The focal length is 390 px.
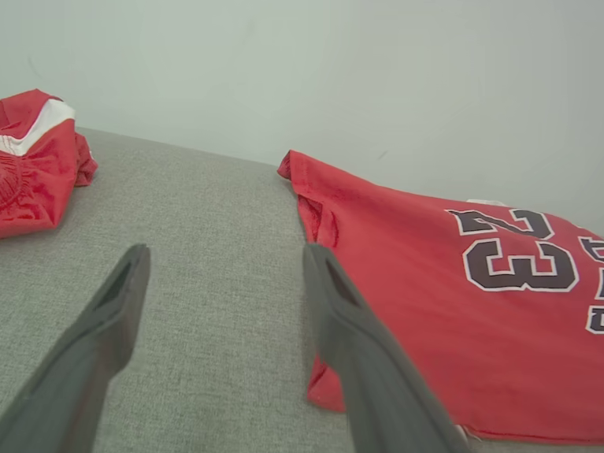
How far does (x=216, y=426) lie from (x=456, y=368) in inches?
5.88

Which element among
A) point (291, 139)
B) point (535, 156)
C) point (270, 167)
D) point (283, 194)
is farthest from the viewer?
point (535, 156)

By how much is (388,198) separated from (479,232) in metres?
0.08

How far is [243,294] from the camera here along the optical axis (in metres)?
0.25

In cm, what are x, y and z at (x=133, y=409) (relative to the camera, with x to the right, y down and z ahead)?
(-8.1, 9.0, 17.0)

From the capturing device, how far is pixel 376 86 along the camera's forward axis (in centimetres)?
63.4

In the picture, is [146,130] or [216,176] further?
[146,130]

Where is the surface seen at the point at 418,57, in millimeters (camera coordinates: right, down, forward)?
(171, -254, 622)

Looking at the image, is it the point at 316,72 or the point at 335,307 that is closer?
the point at 335,307

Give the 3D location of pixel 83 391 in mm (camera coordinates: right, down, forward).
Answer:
(-39, 30, 60)

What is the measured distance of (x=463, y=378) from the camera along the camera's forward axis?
242mm

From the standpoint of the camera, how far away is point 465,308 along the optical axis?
0.971 ft

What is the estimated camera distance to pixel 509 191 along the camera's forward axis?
75.5cm

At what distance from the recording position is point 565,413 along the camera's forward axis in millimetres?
245

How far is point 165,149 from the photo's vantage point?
42.8cm

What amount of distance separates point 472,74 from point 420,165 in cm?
15.4

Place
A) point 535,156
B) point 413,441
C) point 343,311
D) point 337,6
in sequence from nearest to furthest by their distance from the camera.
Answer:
point 413,441
point 343,311
point 337,6
point 535,156

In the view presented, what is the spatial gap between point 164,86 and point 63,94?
169 millimetres

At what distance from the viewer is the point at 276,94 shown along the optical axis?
0.61 metres

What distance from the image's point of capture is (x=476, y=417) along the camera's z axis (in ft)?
0.75

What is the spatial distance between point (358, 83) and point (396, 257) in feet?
1.26

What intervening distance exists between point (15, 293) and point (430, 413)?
0.23 m

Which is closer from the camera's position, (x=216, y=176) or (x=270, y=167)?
(x=216, y=176)
